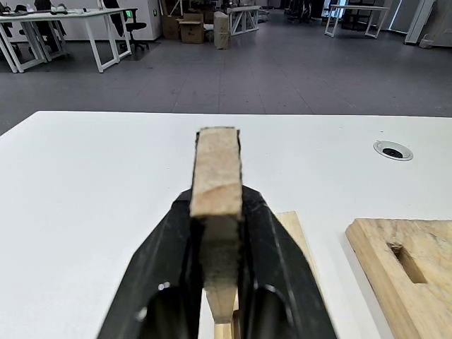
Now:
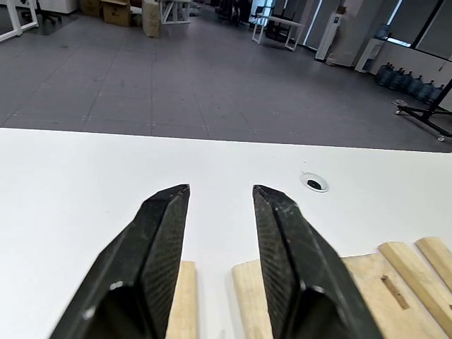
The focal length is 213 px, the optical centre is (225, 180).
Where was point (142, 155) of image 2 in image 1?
[199, 127]
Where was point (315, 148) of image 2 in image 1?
[397, 118]
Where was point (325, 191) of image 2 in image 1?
[408, 159]
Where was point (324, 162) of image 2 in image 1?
[409, 131]
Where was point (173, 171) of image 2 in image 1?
hidden
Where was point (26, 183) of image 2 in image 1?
[108, 147]
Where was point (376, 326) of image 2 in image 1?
on the gripper
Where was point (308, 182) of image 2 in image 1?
[385, 150]
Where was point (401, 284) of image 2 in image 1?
out of view
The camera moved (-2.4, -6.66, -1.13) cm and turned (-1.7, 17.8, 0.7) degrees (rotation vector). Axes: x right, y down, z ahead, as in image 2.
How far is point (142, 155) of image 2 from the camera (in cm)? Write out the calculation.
Match in image 1: (199, 127)
Lens distortion: small
With the camera's turn undone = (199, 127) rotated by (1.7, -17.8, -0.7) degrees = (125, 116)
Parallax in y = 116 − 155 = -39 px
Pixels from centre = 116 − 180 = -64 px
Depth = (focal length × move down − pixels from centre × move ahead) ÷ parallax = (213 × (-6.66) − (-64) × (-1.13)) ÷ (-39) = (-1418.58 − 72.32) ÷ (-39) = -1490.9 ÷ (-39) = 38.2 cm
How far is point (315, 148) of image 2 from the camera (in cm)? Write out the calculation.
Match in image 1: (397, 118)
Lens distortion: small
With the camera's turn undone = (397, 118) rotated by (1.7, -17.8, -0.7) degrees = (308, 121)
Parallax in y = 121 − 148 = -27 px
Pixels from centre = 121 − 180 = -59 px
Depth = (focal length × move down − pixels from centre × move ahead) ÷ parallax = (213 × (-6.66) − (-59) × (-1.13)) ÷ (-27) = (-1418.58 − 66.67) ÷ (-27) = -1485.25 ÷ (-27) = 55.0 cm
